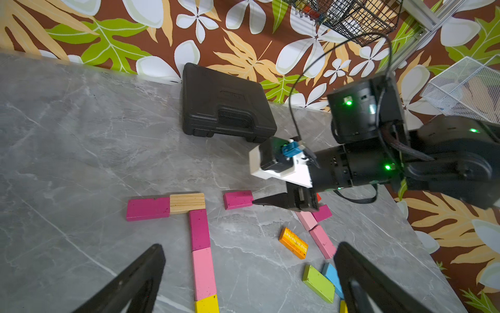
Given the gripper's current pointing direction, how far ahead of the fingertips is the magenta block at pixel (148,208), in inches? Use a full sentence.
Along the tool axis, the magenta block at pixel (148,208) sits beyond the tool tip by 6 inches.
Sideways adjustment for the plain wood block at pixel (187,203), in inches? Use a full sentence.
The side-to-side move that centers the gripper on the plain wood block at pixel (187,203) is 4 inches left.
The magenta block at pixel (148,208) on the left side of the tool? True or false?
True
